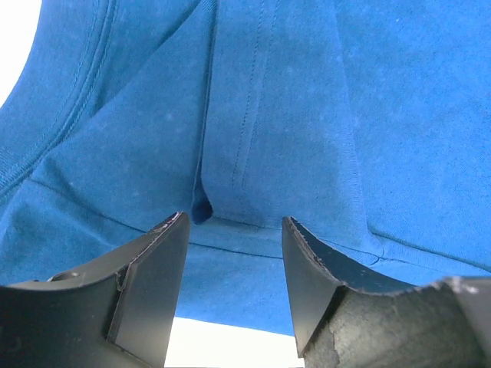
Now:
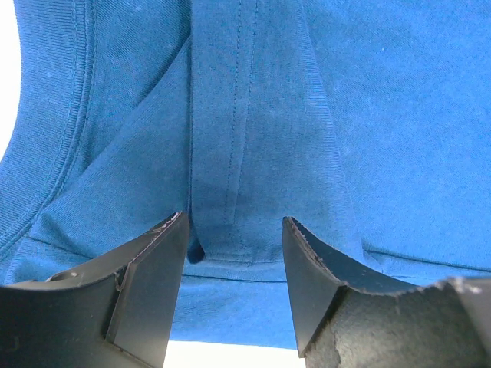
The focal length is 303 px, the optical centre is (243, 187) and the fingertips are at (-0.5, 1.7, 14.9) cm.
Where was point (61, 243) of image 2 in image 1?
[64, 190]
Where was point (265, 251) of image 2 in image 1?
[271, 217]
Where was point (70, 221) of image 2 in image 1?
[74, 169]
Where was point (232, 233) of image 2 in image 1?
[240, 195]
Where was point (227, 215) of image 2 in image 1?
[236, 176]
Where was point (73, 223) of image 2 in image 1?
[77, 171]
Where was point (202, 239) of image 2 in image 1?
[211, 197]
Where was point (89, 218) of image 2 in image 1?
[95, 166]
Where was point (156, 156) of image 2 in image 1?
[171, 104]
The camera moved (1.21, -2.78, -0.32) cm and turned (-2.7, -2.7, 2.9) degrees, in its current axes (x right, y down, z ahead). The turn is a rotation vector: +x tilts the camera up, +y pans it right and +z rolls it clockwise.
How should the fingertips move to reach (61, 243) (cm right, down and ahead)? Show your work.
In image 1: (64, 190)
Lens distortion: small
Without the rotation = (64, 190) rotated by (2.7, 2.7, -2.9) degrees = (83, 184)
Parallax in y = 184 − 243 = -59 px
Pixels from centre = 184 − 187 = -3 px
Depth = (focal length × move down − pixels from centre × move ahead) ÷ parallax = (303 × (-2.78) − (-3) × (-0.32)) ÷ (-59) = (-842.34 − 0.96) ÷ (-59) = -843.3 ÷ (-59) = 14.3 cm
Right of the camera = (x − centre x) × depth ÷ focal length = (61 − 243) × 14.3 ÷ 303 = -8.6 cm
Down from the camera = (y − centre y) × depth ÷ focal length = (243 − 187) × 14.3 ÷ 303 = 2.6 cm
Offset = (right, down, depth) − fingertips = (-8.6, 2.6, 14.3) − (-0.5, 1.7, 14.9) = (-8.1, 0.9, -0.6) cm
Between the fingers? no
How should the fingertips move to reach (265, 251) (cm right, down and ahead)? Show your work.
In image 1: (271, 217)
Lens distortion: small
Without the rotation = (271, 217) rotated by (2.7, 2.7, -2.9) degrees = (286, 201)
Parallax in y = 201 − 251 = -50 px
Pixels from centre = 201 − 187 = 14 px
Depth = (focal length × move down − pixels from centre × move ahead) ÷ parallax = (303 × (-2.78) − 14 × (-0.32)) ÷ (-50) = (-842.34 − (-4.48)) ÷ (-50) = -837.86 ÷ (-50) = 16.8 cm
Right of the camera = (x − centre x) × depth ÷ focal length = (265 − 243) × 16.8 ÷ 303 = 1.2 cm
Down from the camera = (y − centre y) × depth ÷ focal length = (251 − 187) × 16.8 ÷ 303 = 3.5 cm
Offset = (right, down, depth) − fingertips = (1.2, 3.5, 16.8) − (-0.5, 1.7, 14.9) = (1.7, 1.8, 1.9) cm
Between the fingers? no
